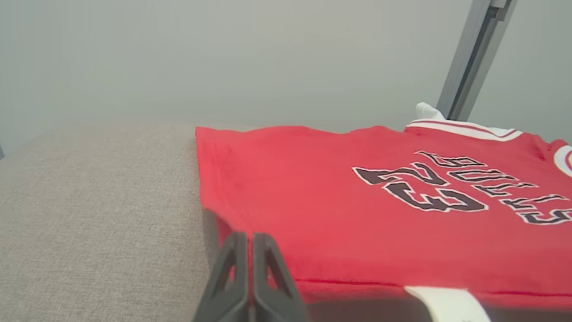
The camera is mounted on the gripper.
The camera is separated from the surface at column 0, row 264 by 20.7 cm.
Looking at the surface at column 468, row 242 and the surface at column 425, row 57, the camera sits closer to the surface at column 468, row 242.
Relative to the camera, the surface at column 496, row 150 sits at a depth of 36.4 cm.
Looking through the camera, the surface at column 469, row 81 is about 70.9 cm away.
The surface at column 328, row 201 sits 25.7 cm from the camera.
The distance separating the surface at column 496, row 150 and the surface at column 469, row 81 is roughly 39.1 cm.
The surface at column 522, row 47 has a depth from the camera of 67.3 cm.
